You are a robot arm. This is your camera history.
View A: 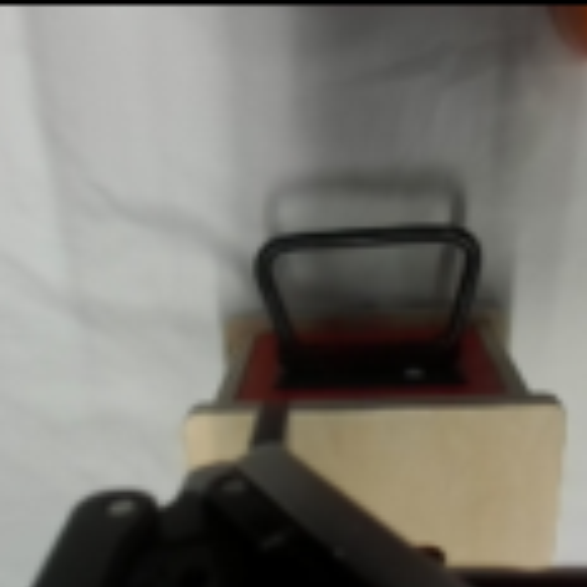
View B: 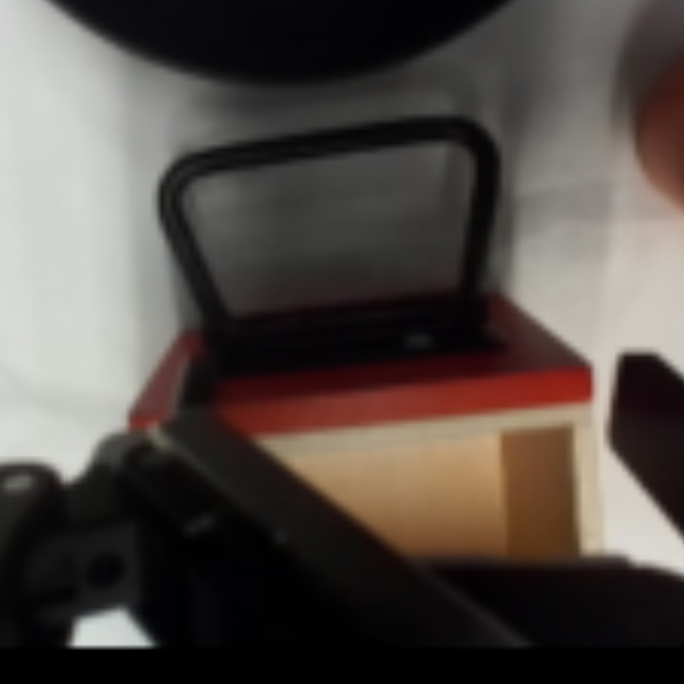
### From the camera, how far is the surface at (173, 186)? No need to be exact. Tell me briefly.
Depth: 24 cm.

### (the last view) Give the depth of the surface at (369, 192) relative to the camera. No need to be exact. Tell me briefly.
Approximately 25 cm.

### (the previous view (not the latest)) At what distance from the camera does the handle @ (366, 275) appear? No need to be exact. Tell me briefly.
Approximately 34 cm.

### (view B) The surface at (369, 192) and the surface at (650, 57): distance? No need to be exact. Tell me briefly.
approx 10 cm

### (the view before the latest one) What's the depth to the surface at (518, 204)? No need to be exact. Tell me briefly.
About 32 cm from the camera.

